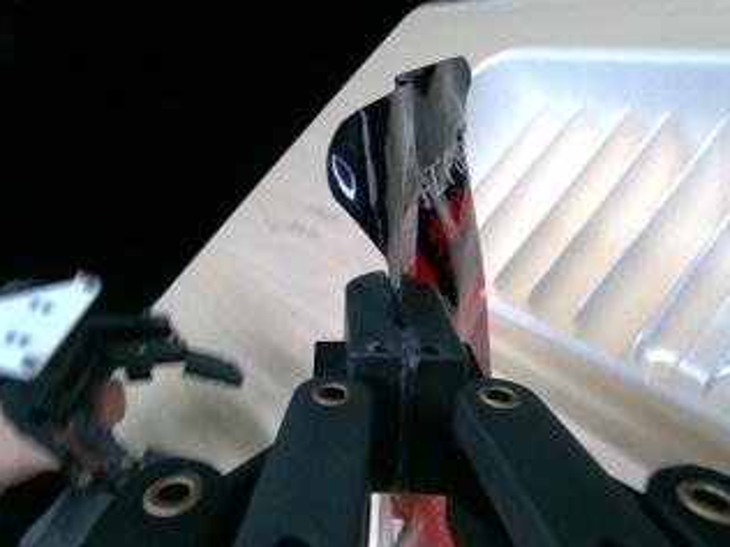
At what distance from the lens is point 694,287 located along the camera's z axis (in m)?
0.269

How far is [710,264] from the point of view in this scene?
0.271 m

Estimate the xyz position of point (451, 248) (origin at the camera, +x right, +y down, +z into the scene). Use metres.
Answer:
(0.020, -0.006, 0.118)

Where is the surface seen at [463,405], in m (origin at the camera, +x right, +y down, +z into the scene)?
(0.014, 0.018, 0.071)

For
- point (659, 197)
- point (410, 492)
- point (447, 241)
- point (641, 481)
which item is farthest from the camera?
point (659, 197)

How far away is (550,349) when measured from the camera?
293 mm

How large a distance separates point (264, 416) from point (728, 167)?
0.329m

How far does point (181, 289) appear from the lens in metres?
0.547

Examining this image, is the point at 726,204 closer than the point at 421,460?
No

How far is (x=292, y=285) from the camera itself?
17.71 inches

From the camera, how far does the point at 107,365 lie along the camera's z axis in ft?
1.010

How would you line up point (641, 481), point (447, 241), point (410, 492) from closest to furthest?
point (410, 492), point (447, 241), point (641, 481)

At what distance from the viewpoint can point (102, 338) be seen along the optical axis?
1.031ft

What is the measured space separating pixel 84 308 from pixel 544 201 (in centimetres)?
27.4

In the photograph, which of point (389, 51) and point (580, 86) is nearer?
point (580, 86)

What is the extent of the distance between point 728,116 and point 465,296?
20.6cm

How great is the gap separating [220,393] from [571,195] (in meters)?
0.306

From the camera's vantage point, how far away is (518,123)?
0.340 metres

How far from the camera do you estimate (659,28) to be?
0.398 metres

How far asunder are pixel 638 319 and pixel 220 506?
0.274 meters

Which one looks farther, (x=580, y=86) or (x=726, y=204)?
(x=580, y=86)

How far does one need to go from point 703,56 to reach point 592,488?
262 mm

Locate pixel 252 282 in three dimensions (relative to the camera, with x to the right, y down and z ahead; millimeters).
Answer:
(-109, 9, 484)
